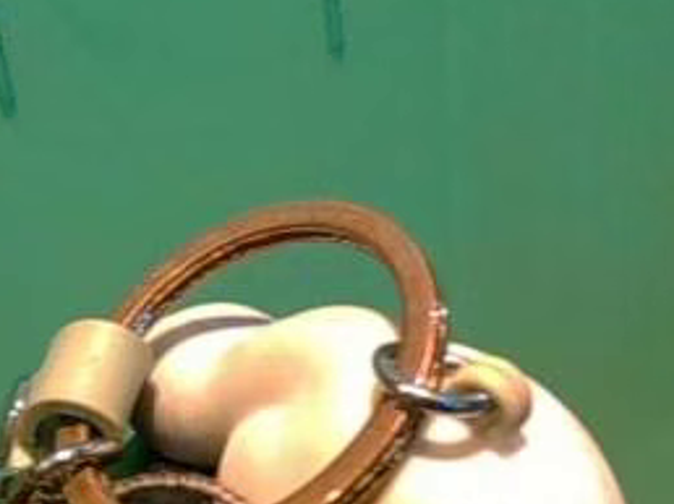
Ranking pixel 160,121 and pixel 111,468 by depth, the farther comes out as pixel 160,121.
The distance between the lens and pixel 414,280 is nine centimetres.
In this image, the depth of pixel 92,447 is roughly eight centimetres.
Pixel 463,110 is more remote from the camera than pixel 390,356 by twenty-five centimetres.
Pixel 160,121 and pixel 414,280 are twenty-two centimetres apart.
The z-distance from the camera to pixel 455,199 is thirty-four centimetres.
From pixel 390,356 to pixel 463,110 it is twenty-five centimetres.
